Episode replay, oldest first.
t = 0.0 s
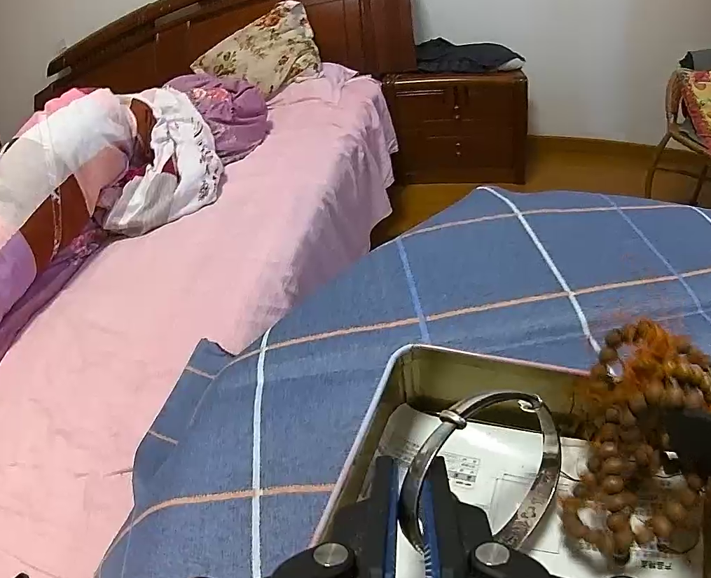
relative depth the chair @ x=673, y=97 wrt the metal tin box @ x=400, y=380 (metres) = 0.860
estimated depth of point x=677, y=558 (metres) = 0.109
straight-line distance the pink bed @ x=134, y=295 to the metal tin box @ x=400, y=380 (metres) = 0.563
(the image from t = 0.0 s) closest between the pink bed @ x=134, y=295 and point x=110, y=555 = point x=110, y=555
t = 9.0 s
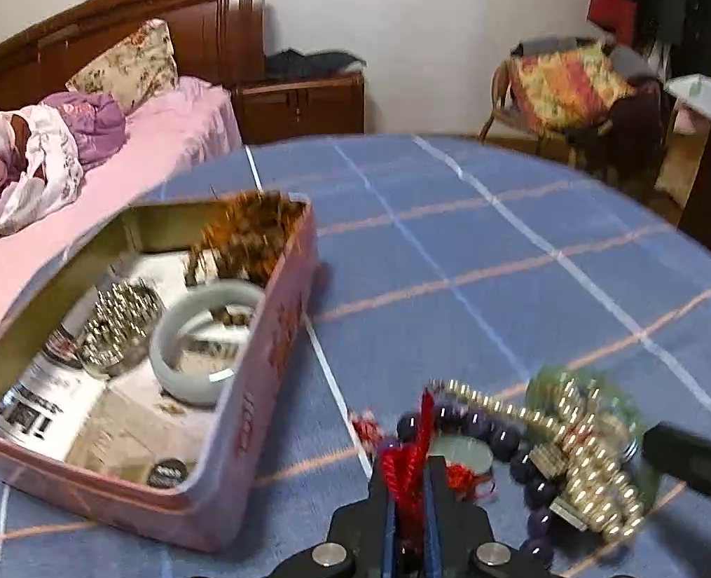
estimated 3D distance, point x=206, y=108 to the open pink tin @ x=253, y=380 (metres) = 1.481
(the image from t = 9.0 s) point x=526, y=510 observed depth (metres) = 0.144
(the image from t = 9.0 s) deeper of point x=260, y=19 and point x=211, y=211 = point x=260, y=19
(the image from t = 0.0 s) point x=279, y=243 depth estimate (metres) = 0.651
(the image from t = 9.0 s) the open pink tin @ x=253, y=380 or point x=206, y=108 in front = open pink tin @ x=253, y=380
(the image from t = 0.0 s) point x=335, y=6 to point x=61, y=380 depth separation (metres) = 0.939
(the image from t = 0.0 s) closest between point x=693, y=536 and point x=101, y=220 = point x=693, y=536
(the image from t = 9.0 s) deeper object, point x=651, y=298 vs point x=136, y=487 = point x=651, y=298
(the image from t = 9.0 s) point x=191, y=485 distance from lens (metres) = 0.112
